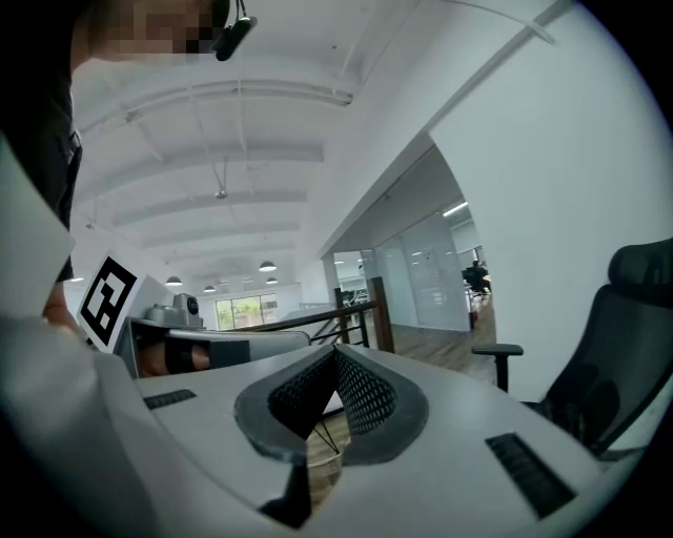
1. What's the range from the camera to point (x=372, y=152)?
It's 1347mm away.
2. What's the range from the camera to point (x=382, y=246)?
It's 4534mm away.
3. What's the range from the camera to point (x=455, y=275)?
It's 2564mm away.
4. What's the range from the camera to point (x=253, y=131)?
It's 1823mm away.
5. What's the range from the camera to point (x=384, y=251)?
It's 4479mm away.
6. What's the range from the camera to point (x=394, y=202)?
It's 3263mm away.
